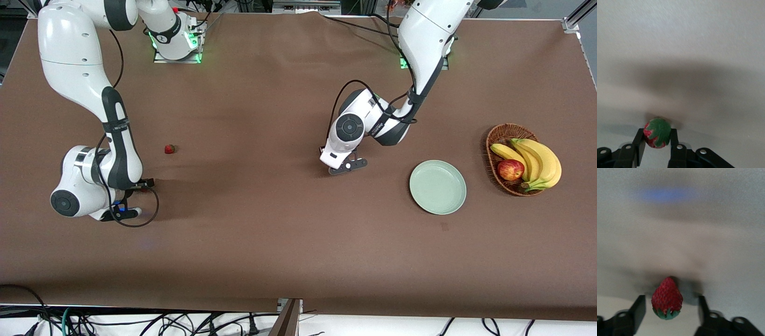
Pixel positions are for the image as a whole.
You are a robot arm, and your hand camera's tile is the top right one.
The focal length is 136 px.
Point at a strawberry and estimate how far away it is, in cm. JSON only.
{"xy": [657, 133], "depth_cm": 13.6}
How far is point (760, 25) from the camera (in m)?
0.12
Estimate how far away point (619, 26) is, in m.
0.13
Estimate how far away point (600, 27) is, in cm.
13.1
